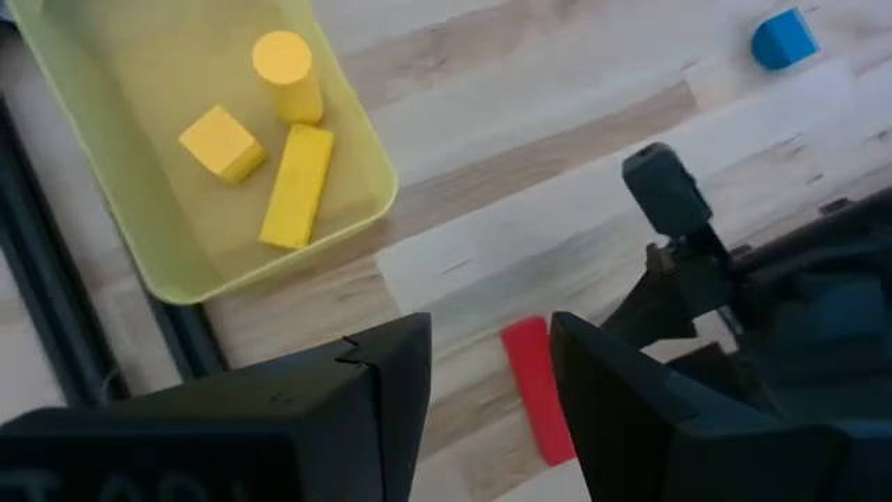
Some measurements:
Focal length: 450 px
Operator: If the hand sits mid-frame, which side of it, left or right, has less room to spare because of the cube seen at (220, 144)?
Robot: left
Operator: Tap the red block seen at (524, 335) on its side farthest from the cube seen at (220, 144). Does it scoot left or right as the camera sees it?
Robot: left
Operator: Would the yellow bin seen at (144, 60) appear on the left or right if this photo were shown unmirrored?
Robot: left
